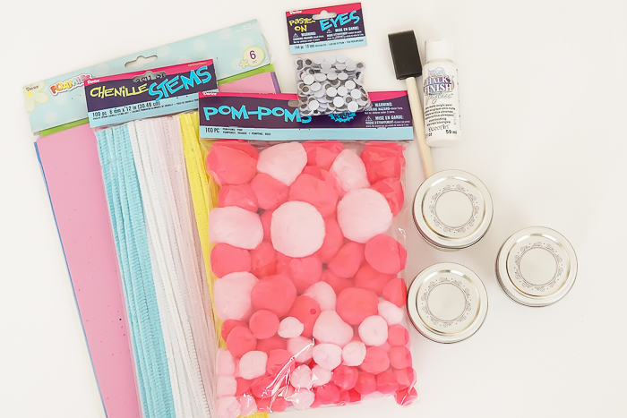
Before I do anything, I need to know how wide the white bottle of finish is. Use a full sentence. The estimated width of the white bottle of finish is 3.3 centimeters.
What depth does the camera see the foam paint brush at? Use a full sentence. The camera's distance to the foam paint brush comes out to 63.2 centimeters.
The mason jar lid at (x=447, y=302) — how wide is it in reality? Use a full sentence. The real-world width of the mason jar lid at (x=447, y=302) is close to 6.9 centimeters.
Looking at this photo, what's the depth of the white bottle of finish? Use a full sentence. Along the camera's viewing axis, the white bottle of finish is 60.4 centimeters out.
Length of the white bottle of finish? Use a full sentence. Measured end to end, the white bottle of finish is approximately 10.1 centimeters.
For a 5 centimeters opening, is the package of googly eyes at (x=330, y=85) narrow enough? no
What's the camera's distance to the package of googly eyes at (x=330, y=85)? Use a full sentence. Seen from the camera, the package of googly eyes at (x=330, y=85) lies at a depth of 60.7 centimeters.
